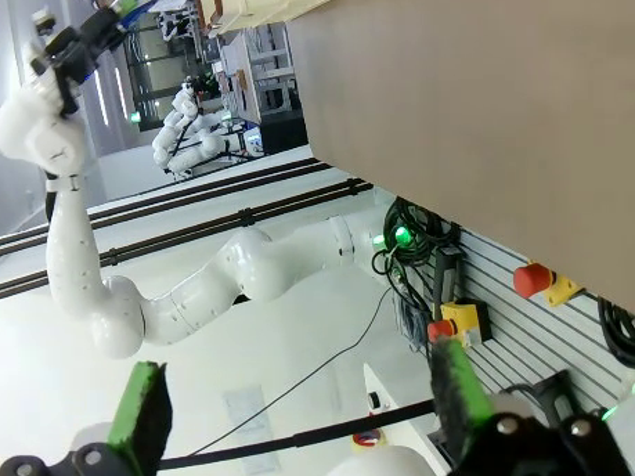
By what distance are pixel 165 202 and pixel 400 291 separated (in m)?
0.92

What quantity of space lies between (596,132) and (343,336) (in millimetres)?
2051

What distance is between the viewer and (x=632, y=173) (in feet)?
1.03

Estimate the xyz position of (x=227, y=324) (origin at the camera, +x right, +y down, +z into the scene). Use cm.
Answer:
(-38.7, 37.5, 210.9)

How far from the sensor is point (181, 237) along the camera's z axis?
1.68 metres

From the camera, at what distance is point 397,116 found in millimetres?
690

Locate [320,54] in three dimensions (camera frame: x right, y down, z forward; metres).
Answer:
(0.007, -0.363, 0.942)

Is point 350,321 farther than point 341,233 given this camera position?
Yes

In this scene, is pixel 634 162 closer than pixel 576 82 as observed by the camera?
Yes

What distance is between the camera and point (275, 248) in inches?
39.46

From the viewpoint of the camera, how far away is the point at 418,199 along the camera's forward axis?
698 millimetres

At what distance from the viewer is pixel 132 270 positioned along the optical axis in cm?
176.6

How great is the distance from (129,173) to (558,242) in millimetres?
5025

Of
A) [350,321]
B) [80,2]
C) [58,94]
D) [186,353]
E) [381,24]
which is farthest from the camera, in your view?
[80,2]

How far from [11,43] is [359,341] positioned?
340.8 cm

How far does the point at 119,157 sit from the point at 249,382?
3.53m

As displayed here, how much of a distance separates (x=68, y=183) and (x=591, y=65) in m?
0.81

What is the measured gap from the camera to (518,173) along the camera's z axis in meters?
0.46

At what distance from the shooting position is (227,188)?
5.559ft

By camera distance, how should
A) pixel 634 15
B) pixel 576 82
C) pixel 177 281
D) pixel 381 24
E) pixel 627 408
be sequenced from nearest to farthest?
pixel 634 15 → pixel 576 82 → pixel 627 408 → pixel 381 24 → pixel 177 281

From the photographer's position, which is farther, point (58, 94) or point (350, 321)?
point (350, 321)

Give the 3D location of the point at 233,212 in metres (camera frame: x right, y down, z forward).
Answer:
(-0.301, -0.091, 1.760)

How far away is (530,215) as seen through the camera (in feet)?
1.49
